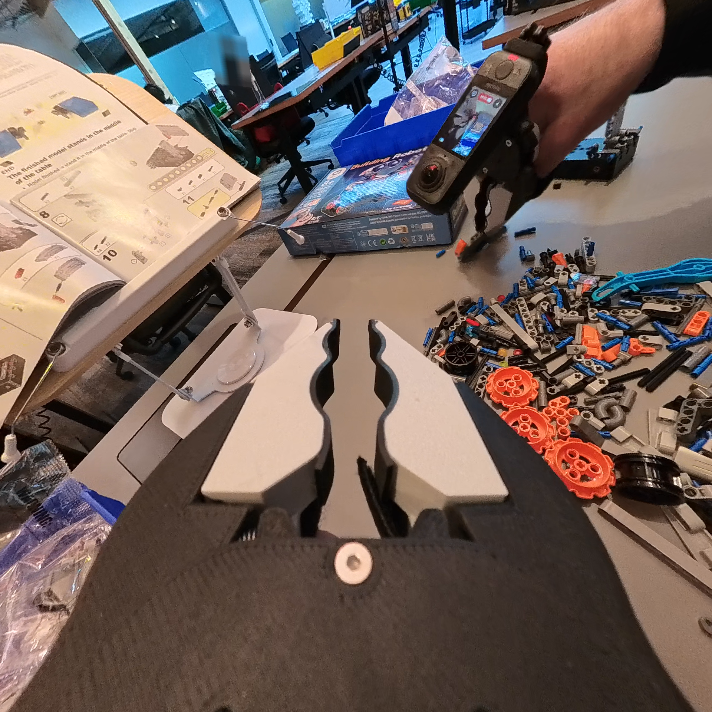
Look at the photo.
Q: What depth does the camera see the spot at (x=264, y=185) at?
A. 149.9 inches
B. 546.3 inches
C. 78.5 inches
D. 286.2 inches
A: A
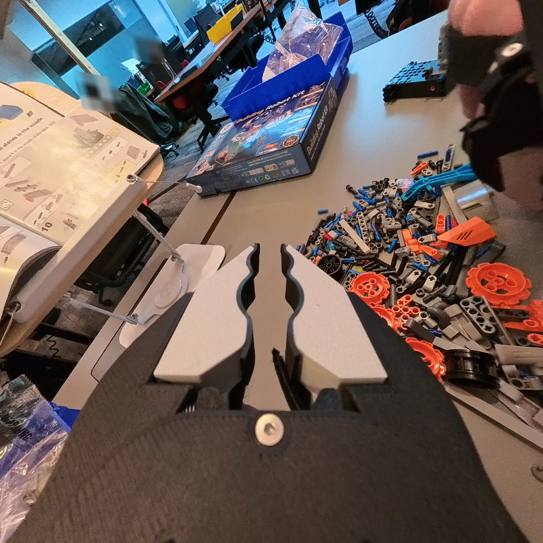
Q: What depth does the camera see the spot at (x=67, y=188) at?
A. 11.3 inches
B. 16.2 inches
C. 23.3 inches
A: A
